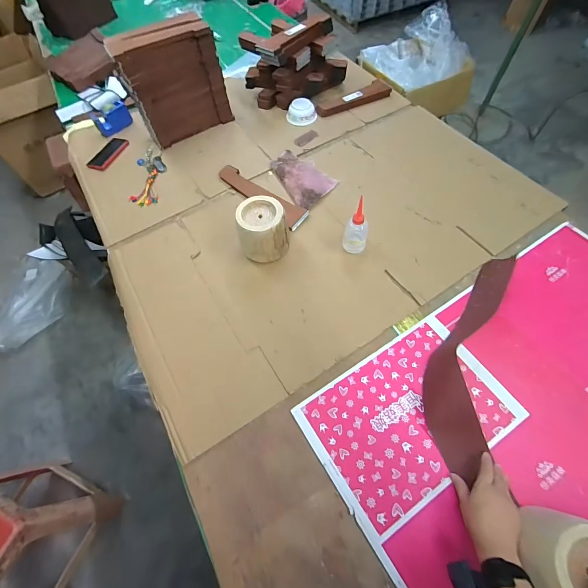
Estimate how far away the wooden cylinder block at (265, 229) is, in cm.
82.6
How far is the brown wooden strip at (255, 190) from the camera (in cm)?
96.8
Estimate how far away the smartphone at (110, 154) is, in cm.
113.0
